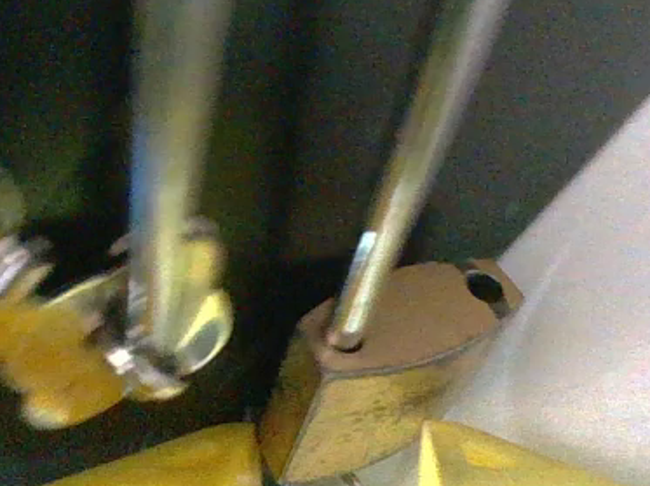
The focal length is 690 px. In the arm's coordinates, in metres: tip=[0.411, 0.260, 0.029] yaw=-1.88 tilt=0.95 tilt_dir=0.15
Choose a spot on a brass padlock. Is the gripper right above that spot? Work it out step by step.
Brass padlock: pixel (344, 411)
Where the gripper would land: (340, 457)
Gap right in the picture ≈ 0.008 m
Gap up in the picture ≈ 0.005 m
Picture right, in the arm's axes = (cos(yaw), sin(yaw)) = (cos(-1.88), sin(-1.88)) = (-0.304, -0.953)
Picture up, in the arm's axes = (-sin(yaw), cos(yaw)) = (0.953, -0.304)
Move = gap right × picture right + gap up × picture up = 0.008 × (-0.304, -0.953) + 0.005 × (0.953, -0.304) = (0.002, -0.009) m
New position = tip + move = (0.411, 0.260) + (0.002, -0.009) = (0.413, 0.251) m
Distance to move = √(0.002² + (-0.009)²) = 0.009 m
Lined up (within 0.02 m)? 0.009 < 0.02, so yes
